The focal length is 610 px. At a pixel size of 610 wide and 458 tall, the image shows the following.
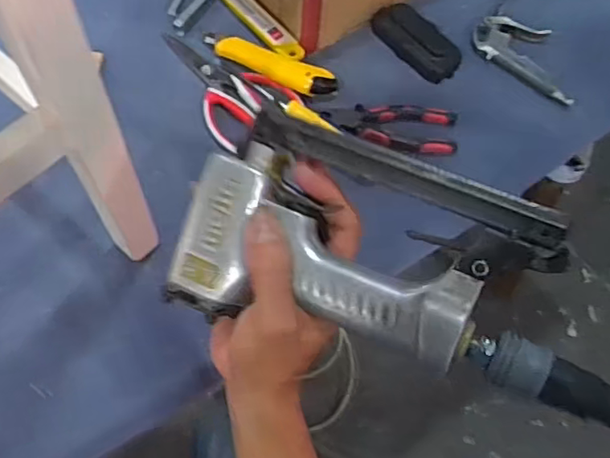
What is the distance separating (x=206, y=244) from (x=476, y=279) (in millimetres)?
149

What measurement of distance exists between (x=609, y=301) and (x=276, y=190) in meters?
1.29

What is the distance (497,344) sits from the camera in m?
0.30

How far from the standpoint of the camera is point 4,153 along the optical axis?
38.1 cm

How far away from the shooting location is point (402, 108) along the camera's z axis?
25.03 inches

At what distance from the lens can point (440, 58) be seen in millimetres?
691

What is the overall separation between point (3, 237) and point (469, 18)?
56.5 cm

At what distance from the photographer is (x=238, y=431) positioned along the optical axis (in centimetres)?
37.1

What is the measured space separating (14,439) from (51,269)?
147mm

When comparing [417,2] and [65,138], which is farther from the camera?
[417,2]

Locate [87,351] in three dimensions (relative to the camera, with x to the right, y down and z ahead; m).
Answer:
(-0.188, 0.106, 0.518)

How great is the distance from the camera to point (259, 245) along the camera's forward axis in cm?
33.3

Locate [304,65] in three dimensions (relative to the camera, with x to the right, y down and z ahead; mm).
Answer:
(-1, -178, 666)

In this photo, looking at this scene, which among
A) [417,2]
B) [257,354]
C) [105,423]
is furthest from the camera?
[417,2]

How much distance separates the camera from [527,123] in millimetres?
751

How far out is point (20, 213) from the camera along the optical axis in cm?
56.5

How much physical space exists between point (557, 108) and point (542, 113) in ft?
0.08

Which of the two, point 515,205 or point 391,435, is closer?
point 515,205

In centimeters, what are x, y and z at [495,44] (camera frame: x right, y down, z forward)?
(23.3, -22.5, 75.1)

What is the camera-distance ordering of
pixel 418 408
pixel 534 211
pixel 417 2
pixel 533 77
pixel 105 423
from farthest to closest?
pixel 418 408, pixel 417 2, pixel 533 77, pixel 105 423, pixel 534 211

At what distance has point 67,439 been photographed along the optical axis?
0.50 metres

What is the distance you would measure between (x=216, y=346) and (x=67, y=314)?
0.721ft

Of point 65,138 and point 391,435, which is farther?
point 391,435
